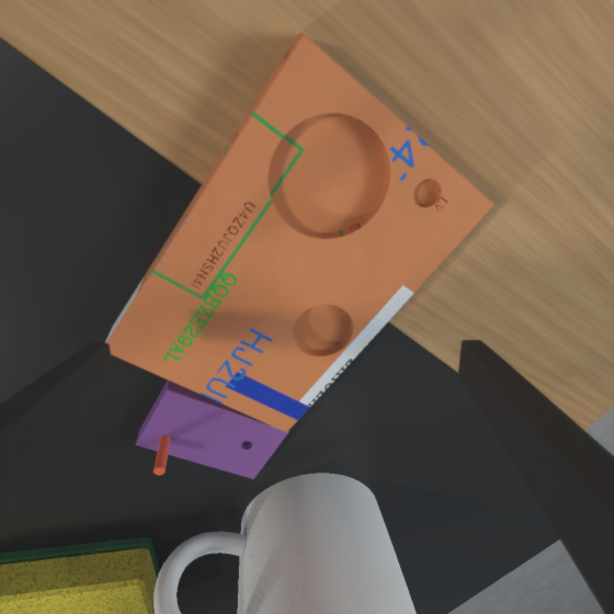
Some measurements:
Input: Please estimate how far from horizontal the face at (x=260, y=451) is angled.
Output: ~0°.
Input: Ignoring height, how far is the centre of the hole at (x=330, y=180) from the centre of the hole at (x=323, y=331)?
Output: ~6.0 centimetres.
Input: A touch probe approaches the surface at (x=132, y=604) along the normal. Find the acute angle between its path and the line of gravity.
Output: ~0°.
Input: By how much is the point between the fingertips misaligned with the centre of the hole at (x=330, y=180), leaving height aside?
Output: ~4.7 centimetres.
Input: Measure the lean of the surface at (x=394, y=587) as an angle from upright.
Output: ~2°.
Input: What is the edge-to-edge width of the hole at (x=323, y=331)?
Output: ~2.5 centimetres.
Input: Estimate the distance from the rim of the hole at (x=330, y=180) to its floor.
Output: ~0.6 centimetres.
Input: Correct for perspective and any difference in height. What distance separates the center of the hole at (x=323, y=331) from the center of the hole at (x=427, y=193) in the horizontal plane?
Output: ~6.5 centimetres.
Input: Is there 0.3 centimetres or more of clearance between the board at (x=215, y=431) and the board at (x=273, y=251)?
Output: Yep.
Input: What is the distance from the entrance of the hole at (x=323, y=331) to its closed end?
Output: ~0.5 centimetres.
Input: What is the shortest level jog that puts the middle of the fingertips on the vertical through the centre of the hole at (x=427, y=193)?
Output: ~6.6 centimetres.
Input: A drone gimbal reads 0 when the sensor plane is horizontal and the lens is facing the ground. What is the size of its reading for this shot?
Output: ~31°.
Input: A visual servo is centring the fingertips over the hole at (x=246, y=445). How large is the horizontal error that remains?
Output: ~8.6 centimetres.
